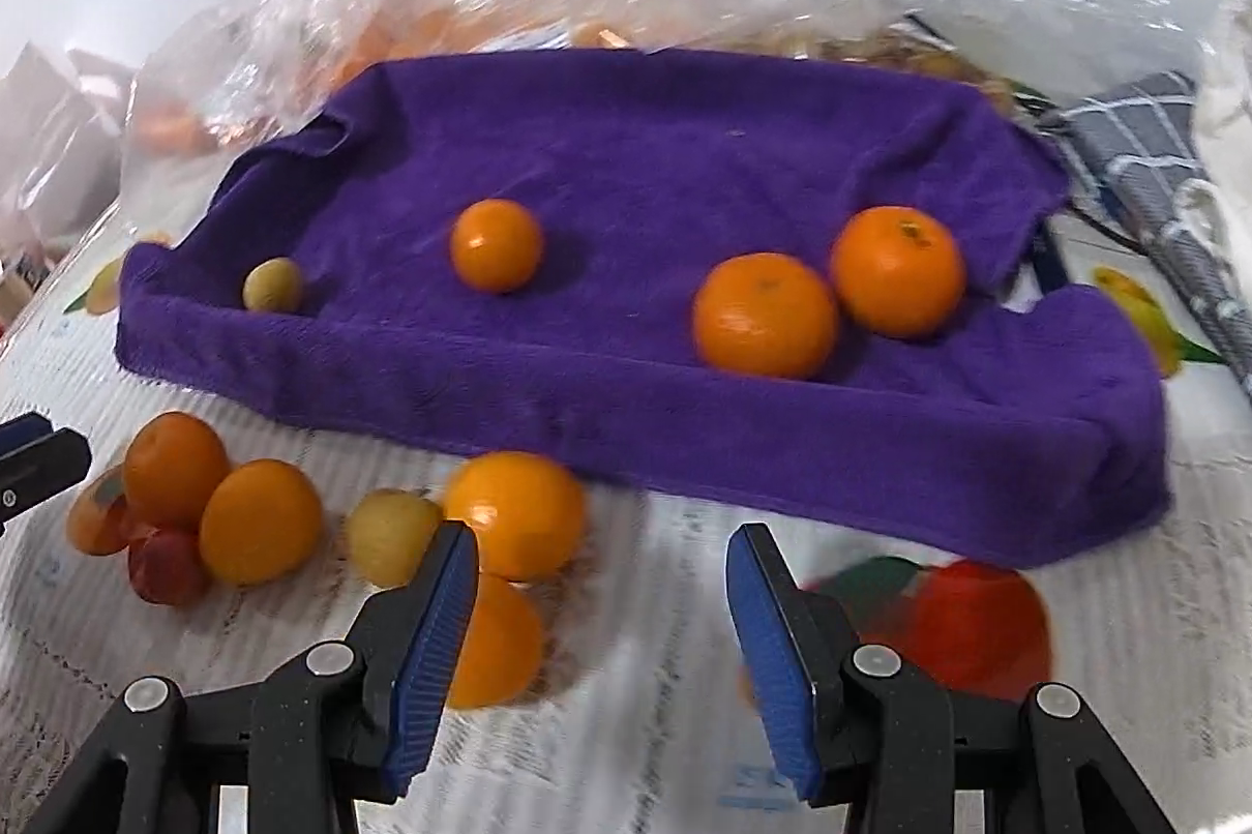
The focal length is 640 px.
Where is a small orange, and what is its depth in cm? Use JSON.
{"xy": [763, 314], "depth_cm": 16.8}
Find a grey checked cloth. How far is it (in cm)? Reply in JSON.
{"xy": [1125, 141], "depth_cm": 21.1}
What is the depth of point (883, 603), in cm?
14.1
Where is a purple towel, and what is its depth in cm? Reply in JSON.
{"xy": [1010, 440], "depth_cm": 12.9}
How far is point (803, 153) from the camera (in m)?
0.260
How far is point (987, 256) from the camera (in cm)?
19.0
